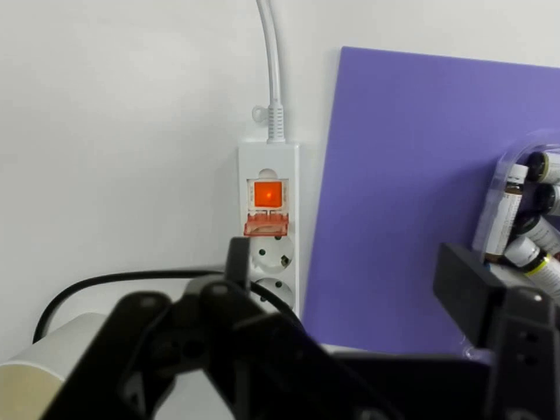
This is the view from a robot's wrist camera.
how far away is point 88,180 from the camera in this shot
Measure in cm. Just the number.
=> 37.8
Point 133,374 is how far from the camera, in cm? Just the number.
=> 8.6
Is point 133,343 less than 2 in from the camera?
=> No
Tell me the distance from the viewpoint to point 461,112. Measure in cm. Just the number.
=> 35.1
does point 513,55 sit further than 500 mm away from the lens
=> No
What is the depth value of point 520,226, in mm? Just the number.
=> 345
